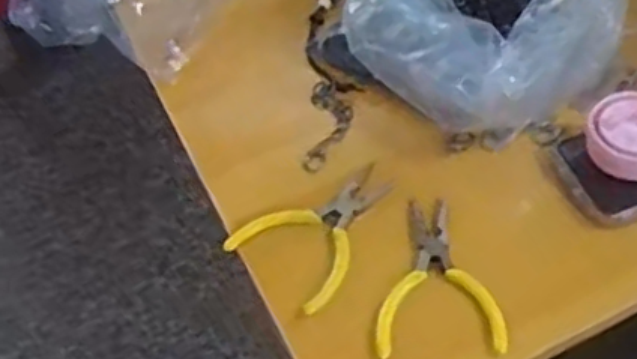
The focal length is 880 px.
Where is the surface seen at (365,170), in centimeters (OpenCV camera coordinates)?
(3.3, -0.6, 60.1)

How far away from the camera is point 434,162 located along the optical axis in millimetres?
596

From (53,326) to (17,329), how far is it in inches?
1.78

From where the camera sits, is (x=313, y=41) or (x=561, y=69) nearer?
(x=561, y=69)

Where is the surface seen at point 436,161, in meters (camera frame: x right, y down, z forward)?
(0.081, -0.012, 0.597)

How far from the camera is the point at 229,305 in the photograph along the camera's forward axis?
1.108 metres

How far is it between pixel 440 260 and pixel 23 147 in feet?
2.995

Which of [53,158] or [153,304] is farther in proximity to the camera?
[53,158]

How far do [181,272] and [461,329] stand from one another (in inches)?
26.90

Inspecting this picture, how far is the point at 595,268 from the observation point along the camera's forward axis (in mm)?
514

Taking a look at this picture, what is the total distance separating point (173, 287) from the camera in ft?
3.718

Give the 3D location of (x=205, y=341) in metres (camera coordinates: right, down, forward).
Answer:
(-0.138, 0.198, 1.081)

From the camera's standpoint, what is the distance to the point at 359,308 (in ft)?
1.757

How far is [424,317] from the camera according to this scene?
0.521 metres

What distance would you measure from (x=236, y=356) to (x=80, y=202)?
1.109ft

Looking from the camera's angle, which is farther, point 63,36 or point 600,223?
point 63,36

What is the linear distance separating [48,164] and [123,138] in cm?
10.9

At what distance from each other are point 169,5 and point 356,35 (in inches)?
6.95

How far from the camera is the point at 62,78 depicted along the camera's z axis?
4.416ft

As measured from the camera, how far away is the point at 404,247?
55.2cm

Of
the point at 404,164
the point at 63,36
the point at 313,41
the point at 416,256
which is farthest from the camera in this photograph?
the point at 63,36

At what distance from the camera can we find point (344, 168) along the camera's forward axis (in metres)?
0.607

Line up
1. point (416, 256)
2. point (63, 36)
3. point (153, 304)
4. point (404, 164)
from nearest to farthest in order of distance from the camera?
point (416, 256)
point (404, 164)
point (63, 36)
point (153, 304)
